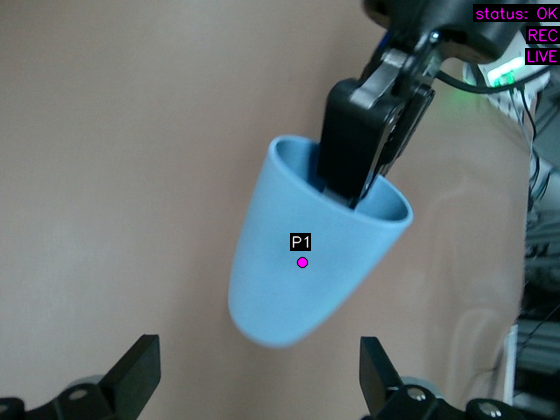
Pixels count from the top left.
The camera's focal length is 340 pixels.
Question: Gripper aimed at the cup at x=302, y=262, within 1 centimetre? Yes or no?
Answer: No

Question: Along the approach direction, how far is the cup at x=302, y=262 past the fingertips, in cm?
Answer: 7.6 centimetres

